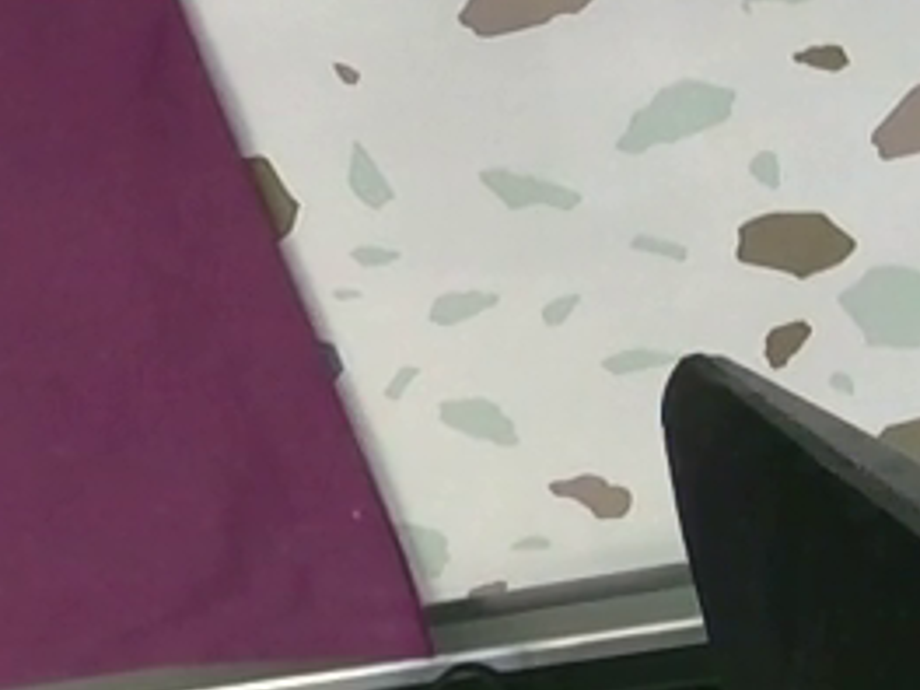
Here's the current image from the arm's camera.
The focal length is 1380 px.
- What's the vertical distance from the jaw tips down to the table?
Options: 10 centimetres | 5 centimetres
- 10 centimetres
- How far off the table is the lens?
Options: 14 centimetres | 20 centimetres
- 20 centimetres
